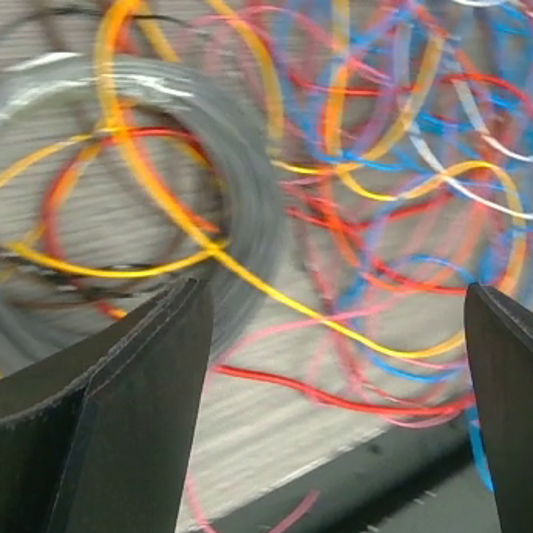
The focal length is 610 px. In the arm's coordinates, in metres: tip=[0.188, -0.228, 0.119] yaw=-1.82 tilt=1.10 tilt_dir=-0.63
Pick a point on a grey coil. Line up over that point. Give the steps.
Grey coil: pixel (14, 337)
Spot straight below the gripper: (178, 294)
Offset right in the image ≈ -0.058 m
Offset up in the image ≈ -0.013 m
Image right, in the arm's axes = (cos(yaw), sin(yaw)) = (cos(-1.82), sin(-1.82)) = (-0.247, -0.969)
Image up, in the arm's axes = (-sin(yaw), cos(yaw)) = (0.969, -0.247)
Move = offset right * image right + offset up * image up = -0.058 * (-0.247, -0.969) + (-0.013) * (0.969, -0.247) = (0.002, 0.059) m
Target = tip + move = (0.188, -0.228) + (0.002, 0.059) = (0.190, -0.169) m
Length of the move = sqrt(0.002^2 + 0.059^2) = 0.059 m
Lined up before the move (within 0.02 m)? 0.059 >= 0.02, so no
